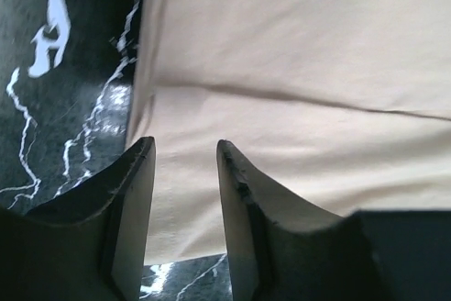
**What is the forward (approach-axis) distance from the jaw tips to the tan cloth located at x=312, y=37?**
6.4 cm

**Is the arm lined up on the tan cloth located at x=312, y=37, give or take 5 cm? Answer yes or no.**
no

